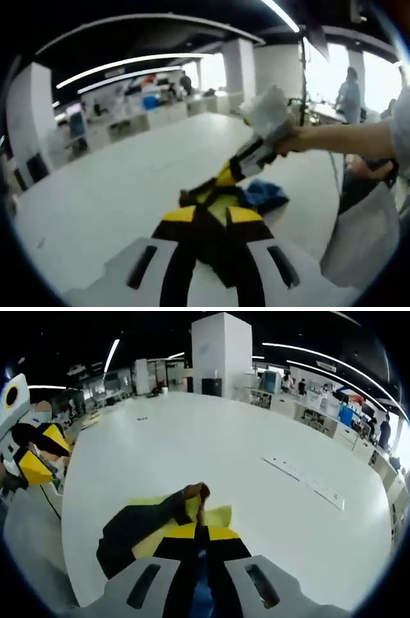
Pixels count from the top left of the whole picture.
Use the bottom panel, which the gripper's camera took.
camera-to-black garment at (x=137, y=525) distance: 156 mm
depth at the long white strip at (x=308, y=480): 289 mm
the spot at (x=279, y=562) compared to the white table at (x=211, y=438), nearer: the spot at (x=279, y=562)
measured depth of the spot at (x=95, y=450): 437 mm
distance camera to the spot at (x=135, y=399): 1381 mm
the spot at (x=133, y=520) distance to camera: 163 mm
